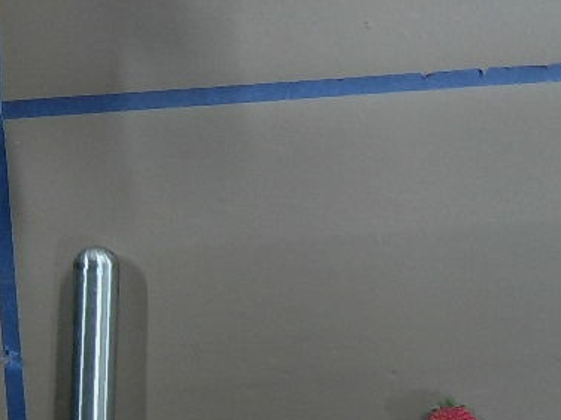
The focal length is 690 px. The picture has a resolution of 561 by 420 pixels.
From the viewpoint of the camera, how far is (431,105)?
1.239 feet

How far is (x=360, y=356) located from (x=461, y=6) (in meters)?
0.20

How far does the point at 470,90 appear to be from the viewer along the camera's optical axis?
1.238ft

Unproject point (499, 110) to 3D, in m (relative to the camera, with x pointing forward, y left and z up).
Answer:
(0.377, -0.119, 0.054)

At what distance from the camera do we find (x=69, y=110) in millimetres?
380

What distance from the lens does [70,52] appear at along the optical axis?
0.38m

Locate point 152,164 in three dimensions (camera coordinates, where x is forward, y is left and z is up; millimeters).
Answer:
(379, 69, 24)

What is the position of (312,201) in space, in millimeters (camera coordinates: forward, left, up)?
(377, -17, 4)

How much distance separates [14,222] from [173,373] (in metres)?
0.12

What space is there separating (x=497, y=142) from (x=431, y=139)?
0.117ft

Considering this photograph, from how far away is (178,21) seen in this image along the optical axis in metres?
0.38

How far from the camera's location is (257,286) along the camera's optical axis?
375 mm

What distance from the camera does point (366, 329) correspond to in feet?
1.23

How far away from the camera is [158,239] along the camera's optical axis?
1.237ft

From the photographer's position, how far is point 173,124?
37.9cm

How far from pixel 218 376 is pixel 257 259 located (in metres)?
0.07

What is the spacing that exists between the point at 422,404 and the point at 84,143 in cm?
23.2

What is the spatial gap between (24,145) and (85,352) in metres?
0.12
